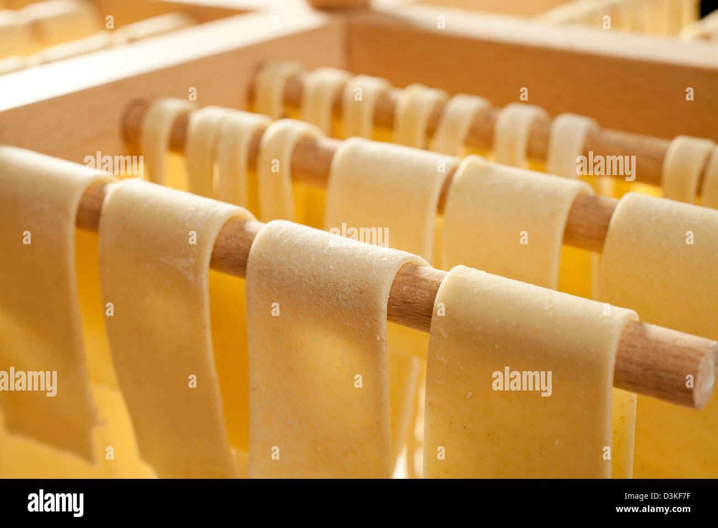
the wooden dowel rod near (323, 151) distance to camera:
36cm
